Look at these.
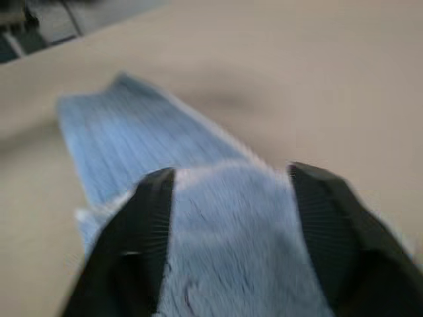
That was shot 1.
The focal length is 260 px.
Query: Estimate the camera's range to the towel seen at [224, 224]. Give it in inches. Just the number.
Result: 5.0
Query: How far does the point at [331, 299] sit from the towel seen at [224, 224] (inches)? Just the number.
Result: 2.4
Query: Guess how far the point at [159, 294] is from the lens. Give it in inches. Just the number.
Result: 3.0
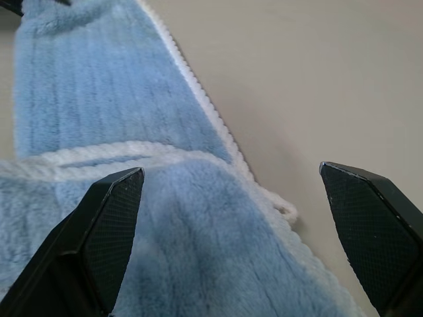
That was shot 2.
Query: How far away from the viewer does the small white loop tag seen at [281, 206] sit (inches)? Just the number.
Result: 5.2
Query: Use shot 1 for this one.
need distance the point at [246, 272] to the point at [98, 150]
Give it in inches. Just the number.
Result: 7.0
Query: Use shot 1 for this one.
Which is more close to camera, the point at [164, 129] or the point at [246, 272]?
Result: point at [246, 272]
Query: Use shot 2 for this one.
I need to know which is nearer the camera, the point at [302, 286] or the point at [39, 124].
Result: point at [302, 286]
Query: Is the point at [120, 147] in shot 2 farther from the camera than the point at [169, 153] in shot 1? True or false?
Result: False
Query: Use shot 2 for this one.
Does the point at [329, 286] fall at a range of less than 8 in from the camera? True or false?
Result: True
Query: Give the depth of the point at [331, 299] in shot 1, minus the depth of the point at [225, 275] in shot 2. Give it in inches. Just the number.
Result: -1.1
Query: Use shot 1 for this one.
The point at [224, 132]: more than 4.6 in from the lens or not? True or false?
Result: True
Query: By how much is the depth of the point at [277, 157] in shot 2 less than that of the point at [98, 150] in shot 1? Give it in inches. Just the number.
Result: 2.6
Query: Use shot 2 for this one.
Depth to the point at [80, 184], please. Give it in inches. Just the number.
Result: 4.3
